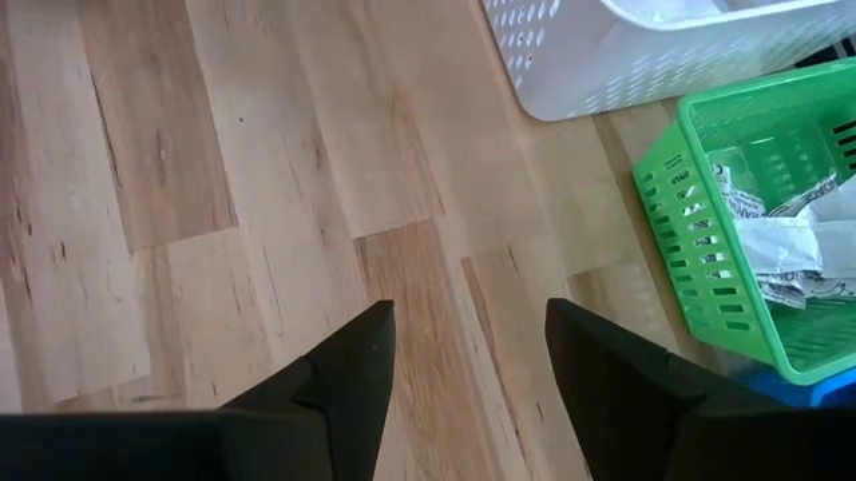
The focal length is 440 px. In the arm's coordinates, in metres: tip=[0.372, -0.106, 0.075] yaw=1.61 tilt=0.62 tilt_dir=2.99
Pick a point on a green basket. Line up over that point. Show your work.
Green basket: pixel (756, 229)
Spot straight below the gripper: (437, 329)
Error right in the picture ≈ 0.148 m
Error up in the picture ≈ 0.046 m
Picture right, in the arm's axes = (cos(yaw), sin(yaw)) = (cos(1.61), sin(1.61)) = (-0.039, 0.999)
Picture up, in the arm's axes = (-sin(yaw), cos(yaw)) = (-0.999, -0.039)
Move = error right × picture right + error up × picture up = 0.148 × (-0.039, 0.999) + 0.046 × (-0.999, -0.039) = (-0.052, 0.146) m
Target = tip + move = (0.372, -0.106) + (-0.052, 0.146) = (0.320, 0.040) m
Length of the move = √((-0.052)² + 0.146²) = 0.155 m
Lined up before moving (within 0.02 m)? 0.155 ≥ 0.02, so no
